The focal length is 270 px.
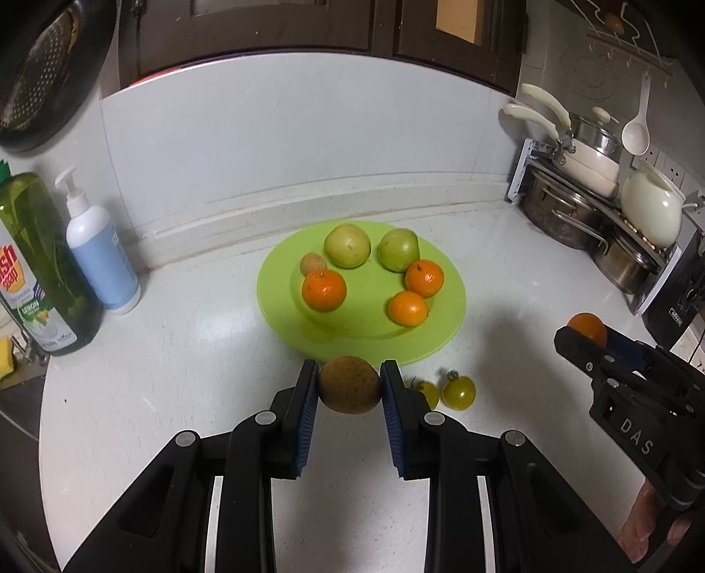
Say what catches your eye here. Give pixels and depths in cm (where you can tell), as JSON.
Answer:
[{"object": "green plate", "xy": [444, 327], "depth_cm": 24.4}, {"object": "blue-white pump bottle", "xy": [99, 251]}, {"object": "green dish-soap bottle", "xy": [36, 264]}, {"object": "small brown fruit", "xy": [349, 384], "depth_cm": 10.0}]

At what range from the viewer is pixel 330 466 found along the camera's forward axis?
0.170 meters

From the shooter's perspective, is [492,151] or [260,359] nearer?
[260,359]

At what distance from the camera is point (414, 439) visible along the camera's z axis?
0.225 ft

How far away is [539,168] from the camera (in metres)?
0.413

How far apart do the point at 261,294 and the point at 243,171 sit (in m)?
0.171

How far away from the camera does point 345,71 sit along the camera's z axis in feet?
0.827

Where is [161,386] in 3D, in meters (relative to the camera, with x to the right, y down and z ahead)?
(-0.173, 0.080, 0.197)

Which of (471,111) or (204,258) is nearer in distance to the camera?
(204,258)

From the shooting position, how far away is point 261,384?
8.38 inches

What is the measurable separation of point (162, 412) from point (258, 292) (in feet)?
0.491

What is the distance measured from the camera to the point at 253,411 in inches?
7.66

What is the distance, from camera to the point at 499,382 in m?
0.222

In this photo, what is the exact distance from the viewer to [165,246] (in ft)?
0.974

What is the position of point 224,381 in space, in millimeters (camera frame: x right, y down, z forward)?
(-109, 71, 211)

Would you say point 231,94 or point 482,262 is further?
point 482,262

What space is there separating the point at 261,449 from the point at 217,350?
0.197 metres

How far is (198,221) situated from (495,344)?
38.6 centimetres
